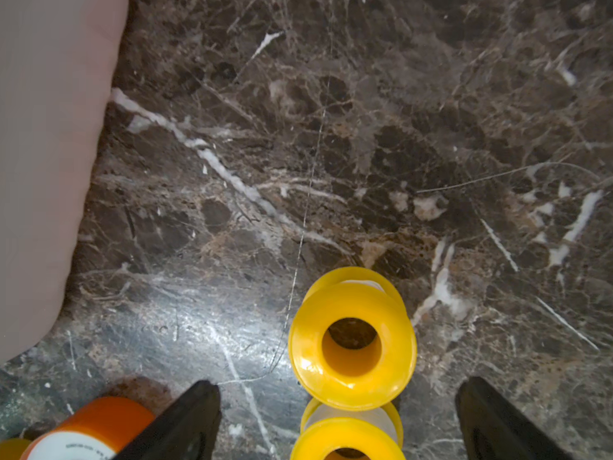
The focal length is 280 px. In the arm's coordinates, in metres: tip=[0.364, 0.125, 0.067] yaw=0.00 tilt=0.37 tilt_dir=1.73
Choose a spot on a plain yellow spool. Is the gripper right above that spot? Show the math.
Plain yellow spool: pixel (354, 380)
Spot straight below the gripper: (346, 323)
Gap right in the image ≈ 0.005 m
Gap up in the image ≈ -0.015 m
Image right, in the arm's axes = (cos(yaw), sin(yaw)) = (cos(0.00), sin(0.00)) = (1.000, 0.000)
Image up, in the arm's axes = (-sin(yaw), cos(yaw)) = (0.000, 1.000)
Move = gap right · image right + gap up · image up = 0.005 · (1.000, 0.000) + (-0.015) · (0.000, 1.000) = (0.005, -0.015) m
Goal = tip + move = (0.364, 0.125) + (0.005, -0.015) = (0.369, 0.110) m
Distance to move = √(0.005² + (-0.015)²) = 0.016 m
Lined up (within 0.02 m)? 0.016 < 0.02, so yes
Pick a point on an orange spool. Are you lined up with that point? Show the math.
Orange spool: pixel (74, 449)
Spot straight below the gripper: (346, 323)
Gap right in the image ≈ -0.141 m
Gap up in the image ≈ -0.060 m
Image right, in the arm's axes = (cos(yaw), sin(yaw)) = (cos(0.00), sin(0.00)) = (1.000, 0.000)
Image up, in the arm's axes = (-sin(yaw), cos(yaw)) = (0.000, 1.000)
Move = gap right · image right + gap up · image up = -0.141 · (1.000, 0.000) + (-0.060) · (0.000, 1.000) = (-0.141, -0.060) m
Goal = tip + move = (0.364, 0.125) + (-0.141, -0.060) = (0.223, 0.065) m
Distance to move = √((-0.141)² + (-0.060)²) = 0.153 m
Lined up (within 0.02 m)? 0.153 ≥ 0.02, so no
